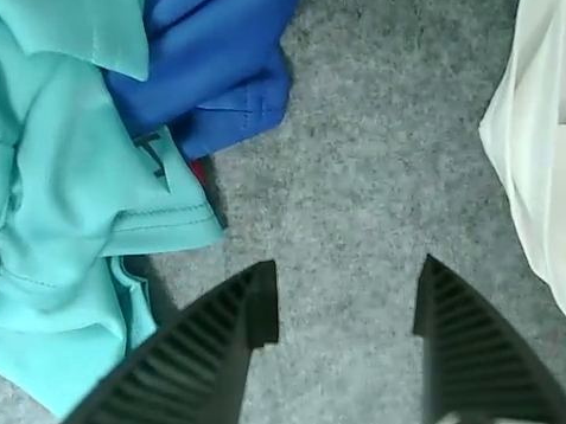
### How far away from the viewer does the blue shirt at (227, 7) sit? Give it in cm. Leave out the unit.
17.6

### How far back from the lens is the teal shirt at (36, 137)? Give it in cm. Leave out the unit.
16.2

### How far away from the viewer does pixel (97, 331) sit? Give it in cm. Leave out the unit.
23.7

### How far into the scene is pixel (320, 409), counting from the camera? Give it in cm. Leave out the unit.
25.5

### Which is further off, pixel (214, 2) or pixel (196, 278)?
pixel (196, 278)

